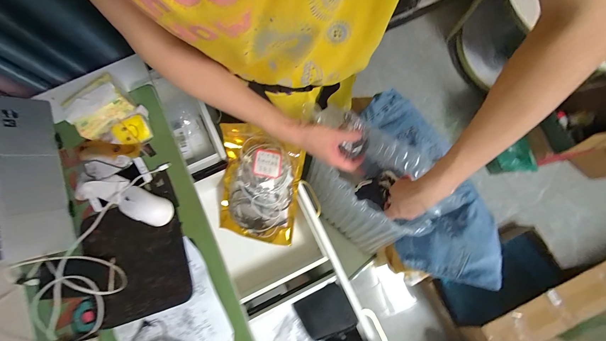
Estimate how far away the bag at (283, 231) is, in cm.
60.2
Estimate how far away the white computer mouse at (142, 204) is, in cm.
54.6
